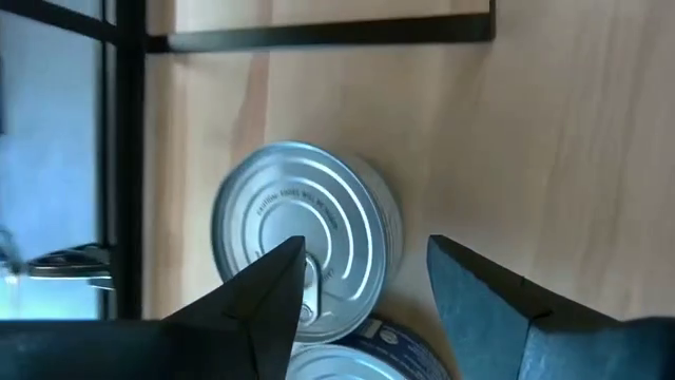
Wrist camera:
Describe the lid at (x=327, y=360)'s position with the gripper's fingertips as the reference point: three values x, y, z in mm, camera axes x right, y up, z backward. (-15, -51, -34)
